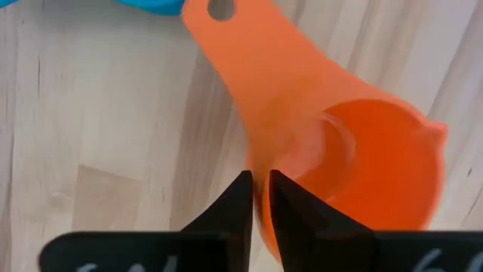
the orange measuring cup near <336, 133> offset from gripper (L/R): 4.6 cm right
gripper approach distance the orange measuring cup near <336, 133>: 4.0 cm
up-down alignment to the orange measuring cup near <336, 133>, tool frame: 0.7 cm up
